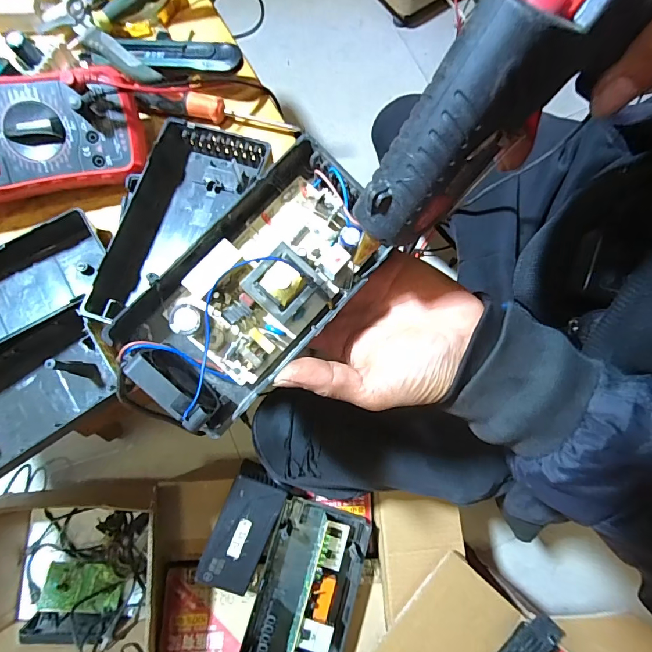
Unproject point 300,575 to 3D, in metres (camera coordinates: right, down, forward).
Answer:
(-0.036, 0.345, 0.543)

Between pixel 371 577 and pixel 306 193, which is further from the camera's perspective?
pixel 371 577

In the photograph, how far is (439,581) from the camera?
1.647 feet

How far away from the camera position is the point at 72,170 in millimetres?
327

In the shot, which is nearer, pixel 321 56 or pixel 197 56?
pixel 197 56

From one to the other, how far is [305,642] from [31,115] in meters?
0.597

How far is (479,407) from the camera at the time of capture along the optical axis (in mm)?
251

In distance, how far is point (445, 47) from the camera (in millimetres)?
1087

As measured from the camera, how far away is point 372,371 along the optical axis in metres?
0.243

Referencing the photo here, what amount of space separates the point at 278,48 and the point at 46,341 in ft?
3.350

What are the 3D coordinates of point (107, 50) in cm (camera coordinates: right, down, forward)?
(-19.8, -25.0, 35.5)

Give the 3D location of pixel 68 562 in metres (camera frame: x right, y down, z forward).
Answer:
(-0.491, 0.452, 0.748)

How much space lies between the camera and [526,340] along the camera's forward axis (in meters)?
0.253

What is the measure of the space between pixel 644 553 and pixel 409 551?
1.166 feet

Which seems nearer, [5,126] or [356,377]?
[356,377]

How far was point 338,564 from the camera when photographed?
1.707ft

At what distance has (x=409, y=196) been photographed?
0.182m

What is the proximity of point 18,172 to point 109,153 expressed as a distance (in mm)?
73

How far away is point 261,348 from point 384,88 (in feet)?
3.345

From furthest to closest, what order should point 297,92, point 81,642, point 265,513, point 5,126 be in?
point 297,92 > point 81,642 > point 265,513 > point 5,126

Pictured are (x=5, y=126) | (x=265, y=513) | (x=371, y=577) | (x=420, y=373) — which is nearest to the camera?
(x=420, y=373)

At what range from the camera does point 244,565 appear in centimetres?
50.9

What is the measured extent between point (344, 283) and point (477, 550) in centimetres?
77.2
